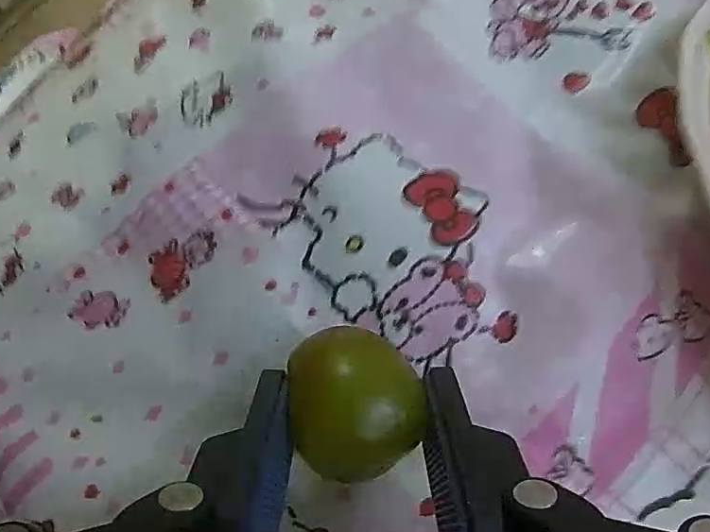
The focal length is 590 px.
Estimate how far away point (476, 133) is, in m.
0.17
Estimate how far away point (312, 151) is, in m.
0.17
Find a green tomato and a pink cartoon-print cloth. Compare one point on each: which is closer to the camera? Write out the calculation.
Green tomato: pixel (357, 397), depth ≈ 11.0 cm
Pink cartoon-print cloth: pixel (383, 94), depth ≈ 17.6 cm
Comparison: 11.0 < 17.6
Answer: green tomato
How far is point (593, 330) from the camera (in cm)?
14.4
